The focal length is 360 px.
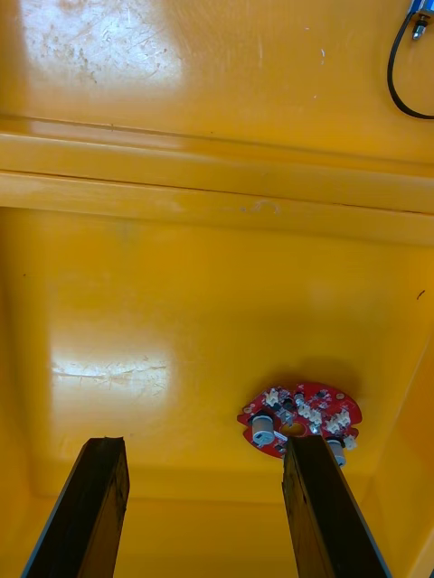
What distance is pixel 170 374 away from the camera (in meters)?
0.266

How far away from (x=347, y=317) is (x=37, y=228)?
21.6cm

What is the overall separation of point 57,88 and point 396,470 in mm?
365

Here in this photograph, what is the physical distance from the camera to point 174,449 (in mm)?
296

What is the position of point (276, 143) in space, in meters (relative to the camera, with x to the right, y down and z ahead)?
(0.039, -0.080, 0.206)

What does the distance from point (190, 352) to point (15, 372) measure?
0.129 meters

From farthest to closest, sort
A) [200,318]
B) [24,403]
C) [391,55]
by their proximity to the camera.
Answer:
[24,403], [200,318], [391,55]

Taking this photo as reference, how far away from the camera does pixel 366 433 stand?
29.5 centimetres

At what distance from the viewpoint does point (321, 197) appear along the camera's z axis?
154 millimetres

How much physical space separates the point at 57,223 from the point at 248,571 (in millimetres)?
313

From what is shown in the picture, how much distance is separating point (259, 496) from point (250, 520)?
0.071ft

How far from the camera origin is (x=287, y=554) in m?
0.300

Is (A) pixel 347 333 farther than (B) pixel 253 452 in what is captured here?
No

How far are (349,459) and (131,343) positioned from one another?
0.706 feet

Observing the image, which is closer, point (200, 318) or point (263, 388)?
point (200, 318)

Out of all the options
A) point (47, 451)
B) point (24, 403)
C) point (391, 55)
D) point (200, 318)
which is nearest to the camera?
point (391, 55)

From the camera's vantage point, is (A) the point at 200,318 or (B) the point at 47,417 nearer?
(A) the point at 200,318

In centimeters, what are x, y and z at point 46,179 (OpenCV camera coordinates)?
(-6.8, -4.2, 14.8)

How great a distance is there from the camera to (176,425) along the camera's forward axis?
28.6 cm

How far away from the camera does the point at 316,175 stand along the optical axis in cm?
15.1

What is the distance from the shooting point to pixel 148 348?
0.843ft

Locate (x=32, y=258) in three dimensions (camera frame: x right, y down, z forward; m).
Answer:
(-0.114, -0.014, 0.228)

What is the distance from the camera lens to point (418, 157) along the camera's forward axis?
0.211m
